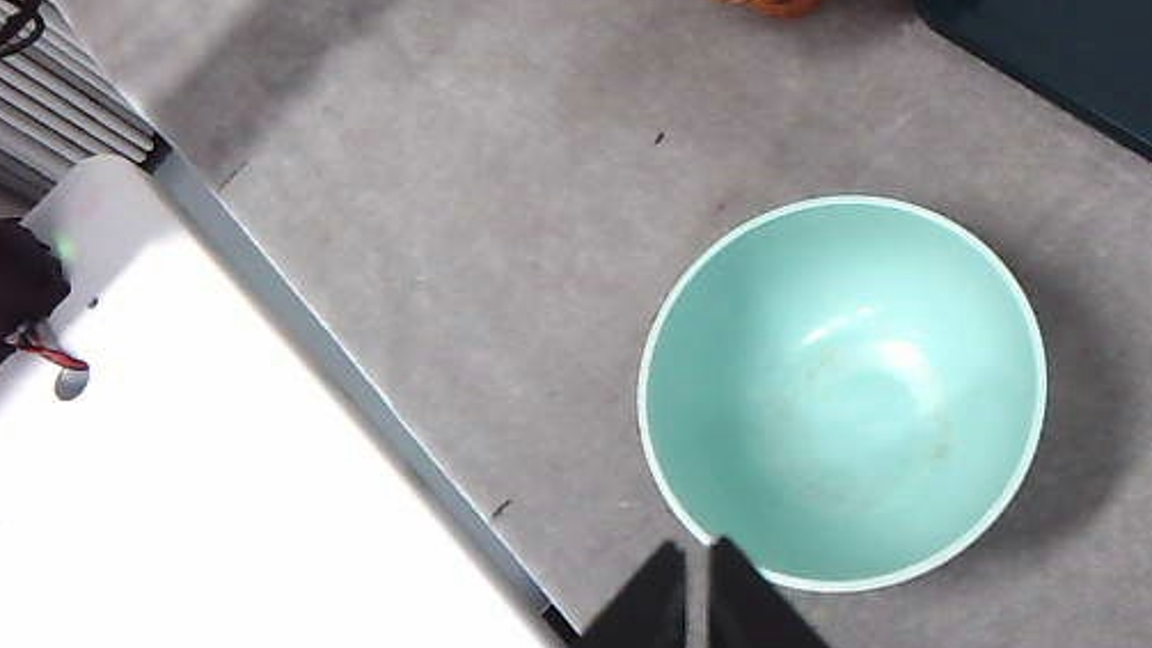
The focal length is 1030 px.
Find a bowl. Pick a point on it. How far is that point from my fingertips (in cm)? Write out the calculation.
Where the fingertips would meet: pixel (699, 574), depth ≈ 12.3 cm
Bowl: pixel (843, 369), depth ≈ 35.3 cm
Forward = object depth - fingertip depth = 35.3 - 12.3 = 23.0 cm
Right of the fingertips ≈ 5.1 cm
Down from the fingertips ≈ -1.5 cm
Distance = sqrt(forward^2 + right^2 + down^2) = sqrt(23.0^2 + 5.1^2 + (-1.5)^2) = 23.6 cm
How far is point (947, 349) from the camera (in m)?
0.329
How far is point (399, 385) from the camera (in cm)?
41.1
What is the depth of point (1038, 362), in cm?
28.2
